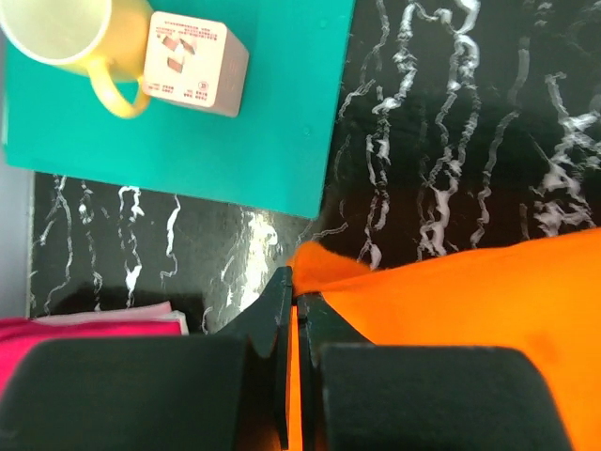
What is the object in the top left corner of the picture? It is a yellow mug with a pale inside.
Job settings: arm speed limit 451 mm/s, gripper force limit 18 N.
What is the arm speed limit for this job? 451 mm/s
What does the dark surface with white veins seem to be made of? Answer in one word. Marble
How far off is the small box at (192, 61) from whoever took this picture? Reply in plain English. Somewhere near 268 mm.
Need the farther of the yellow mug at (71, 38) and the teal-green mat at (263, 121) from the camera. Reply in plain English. Probably the teal-green mat.
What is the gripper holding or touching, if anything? The gripper appears to be pinching a piece of orange cloth.
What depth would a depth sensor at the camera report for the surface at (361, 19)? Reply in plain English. Looks like 314 mm.
